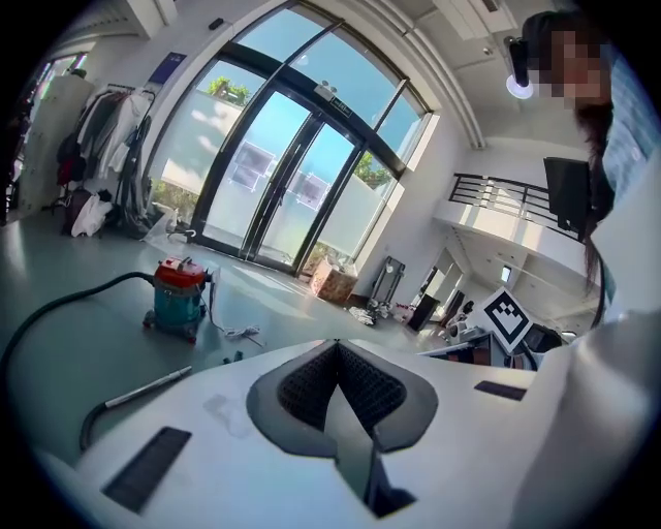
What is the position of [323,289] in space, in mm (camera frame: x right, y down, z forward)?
(-169, 372, 2307)

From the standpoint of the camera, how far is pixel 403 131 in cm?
229.7

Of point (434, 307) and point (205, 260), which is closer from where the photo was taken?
point (205, 260)

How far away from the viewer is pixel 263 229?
204.2cm

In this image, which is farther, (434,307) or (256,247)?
(434,307)

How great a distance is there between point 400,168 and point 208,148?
9.857 feet

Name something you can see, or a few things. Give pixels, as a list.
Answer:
- vacuum (177, 299)

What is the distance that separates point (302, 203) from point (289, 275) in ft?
3.77

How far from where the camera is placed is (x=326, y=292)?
235.8 cm

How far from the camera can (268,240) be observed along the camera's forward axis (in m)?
2.15

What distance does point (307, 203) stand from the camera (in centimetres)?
218.6

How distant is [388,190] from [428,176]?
0.86 metres

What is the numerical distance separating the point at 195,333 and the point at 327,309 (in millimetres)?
1566

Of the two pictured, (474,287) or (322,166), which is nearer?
(322,166)

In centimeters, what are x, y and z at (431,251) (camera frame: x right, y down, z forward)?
(232.5, -32.3, 344.9)

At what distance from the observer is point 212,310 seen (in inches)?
31.40

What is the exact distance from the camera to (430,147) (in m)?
2.29

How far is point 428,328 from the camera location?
4.24 meters
